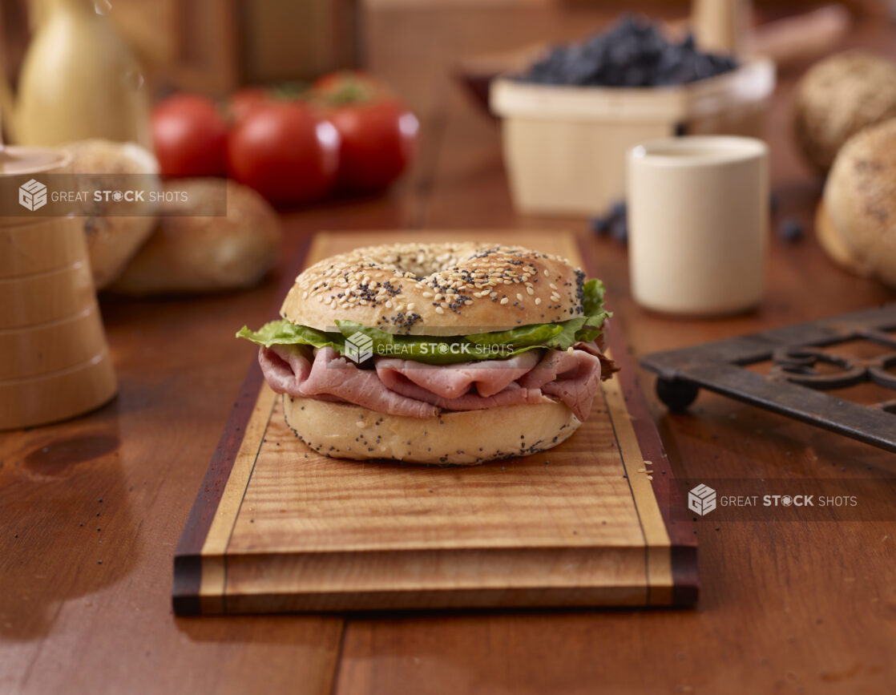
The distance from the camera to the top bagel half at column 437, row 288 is 20.9 inches.
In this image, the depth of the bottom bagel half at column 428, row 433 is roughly 20.3 inches.
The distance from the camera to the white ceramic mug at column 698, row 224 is 27.0 inches.
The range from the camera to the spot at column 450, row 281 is 20.9 inches.
